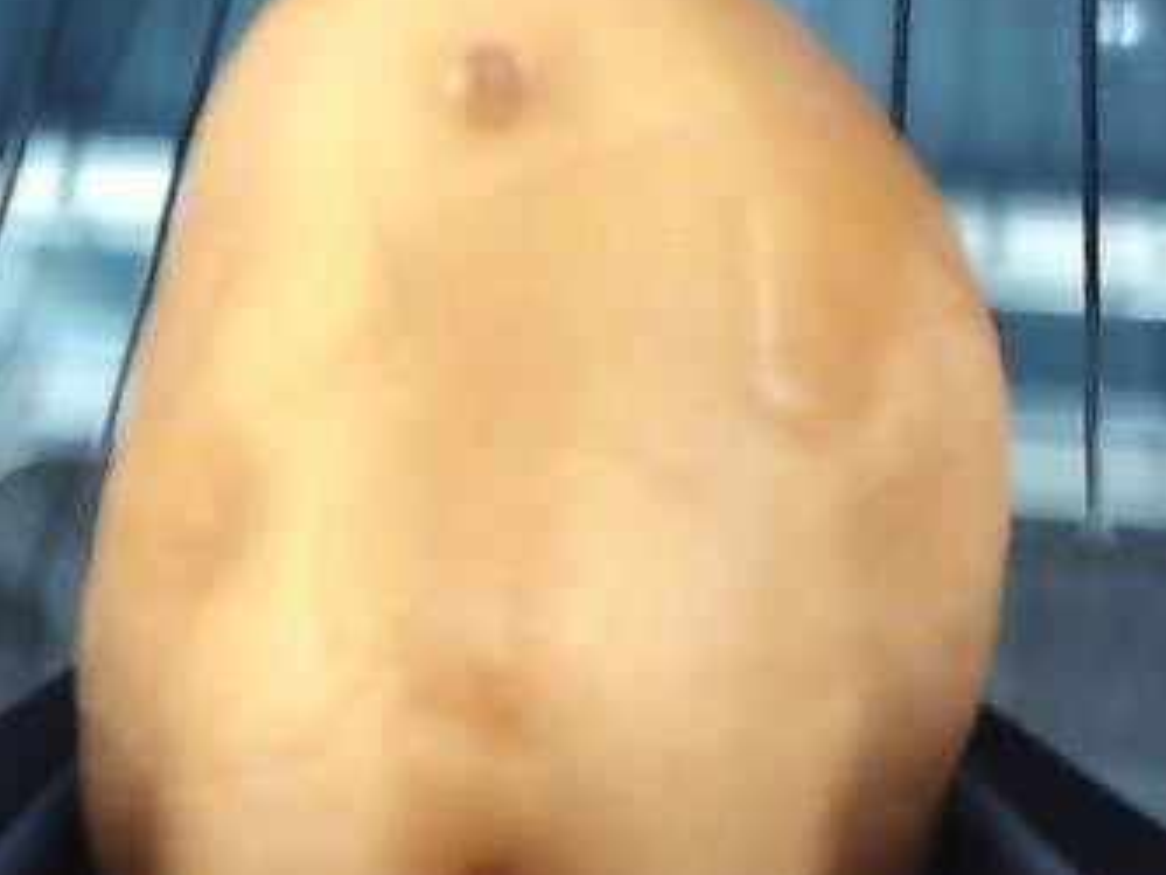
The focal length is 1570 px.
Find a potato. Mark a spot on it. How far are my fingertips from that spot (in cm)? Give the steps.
Where the fingertips would meet: pixel (519, 663), depth ≈ 13.4 cm
Potato: pixel (551, 530), depth ≈ 7.9 cm
Forward = object depth - fingertip depth = 7.9 - 13.4 = -5.5 cm
Right of the fingertips ≈ 0.2 cm
Down from the fingertips ≈ -1.7 cm
Straight-line distance = √(forward² + right² + down²) = √((-5.5)² + 0.2² + (-1.7)²) = 5.8 cm
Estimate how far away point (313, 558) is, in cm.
8.0
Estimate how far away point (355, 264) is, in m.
0.084
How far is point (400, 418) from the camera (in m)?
0.081
